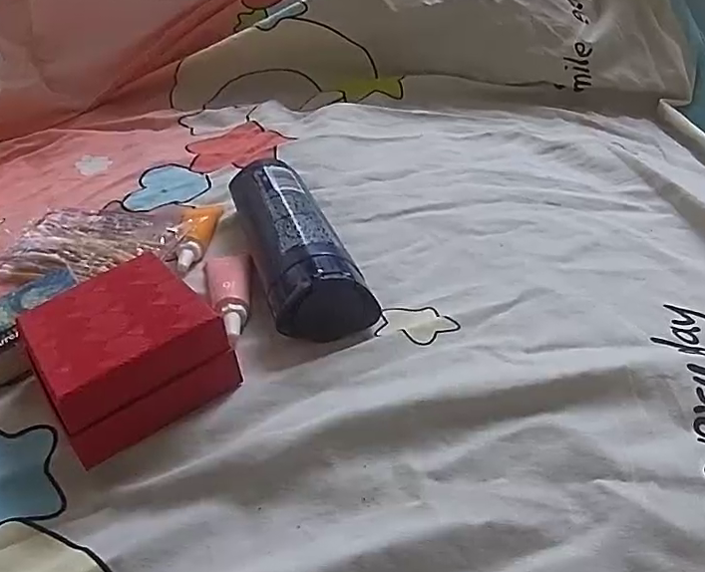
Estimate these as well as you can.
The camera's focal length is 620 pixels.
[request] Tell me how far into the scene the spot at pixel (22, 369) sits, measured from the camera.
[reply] 243 mm
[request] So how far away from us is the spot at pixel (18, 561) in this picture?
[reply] 172 mm
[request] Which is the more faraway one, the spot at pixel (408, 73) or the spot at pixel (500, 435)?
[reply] the spot at pixel (408, 73)
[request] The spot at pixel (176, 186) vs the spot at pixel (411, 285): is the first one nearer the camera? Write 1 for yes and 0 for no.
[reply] 0
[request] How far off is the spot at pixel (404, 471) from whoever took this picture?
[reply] 193 mm
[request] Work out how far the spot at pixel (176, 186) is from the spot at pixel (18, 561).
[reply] 264 mm
